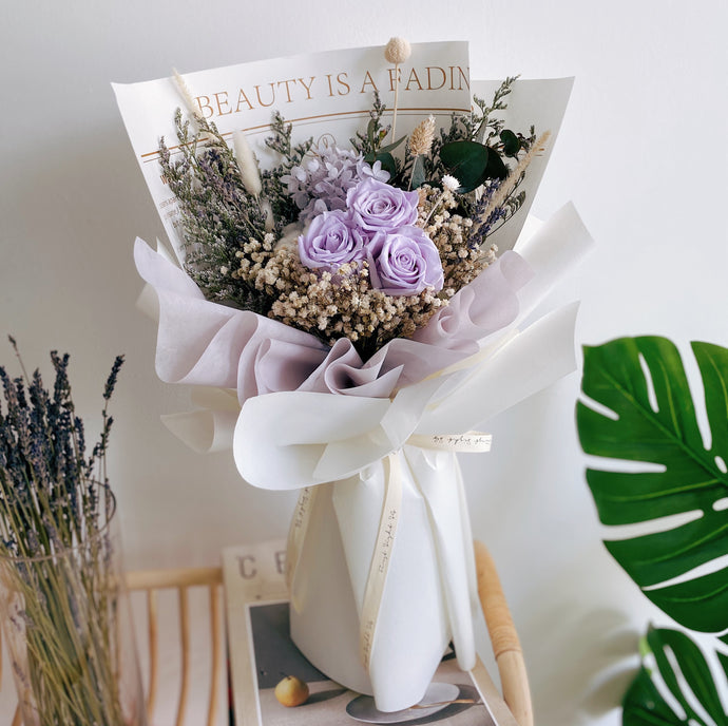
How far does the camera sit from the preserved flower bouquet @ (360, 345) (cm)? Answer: approximately 78.8 cm
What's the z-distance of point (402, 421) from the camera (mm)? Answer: approximately 748 mm
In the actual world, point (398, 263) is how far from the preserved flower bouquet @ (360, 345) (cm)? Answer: approximately 8.6 cm
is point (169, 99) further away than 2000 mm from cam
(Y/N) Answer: N
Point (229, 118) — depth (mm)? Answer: approximately 808 mm
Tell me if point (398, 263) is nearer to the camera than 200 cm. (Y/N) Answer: Y
